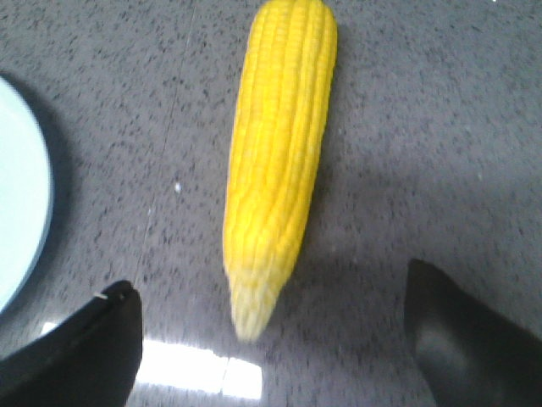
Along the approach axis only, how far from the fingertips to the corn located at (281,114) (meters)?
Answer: roughly 0.117 m
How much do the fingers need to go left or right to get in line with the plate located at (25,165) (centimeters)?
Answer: 14.7 cm left
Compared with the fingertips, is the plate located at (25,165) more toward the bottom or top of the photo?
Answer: top
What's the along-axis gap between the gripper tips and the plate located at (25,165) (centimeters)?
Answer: roughly 14.0 cm
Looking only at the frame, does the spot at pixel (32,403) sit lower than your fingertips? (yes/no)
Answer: yes
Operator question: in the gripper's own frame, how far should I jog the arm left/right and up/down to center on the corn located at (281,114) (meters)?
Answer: 0.003 m right; 0.034 m up
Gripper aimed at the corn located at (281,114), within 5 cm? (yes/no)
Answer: yes
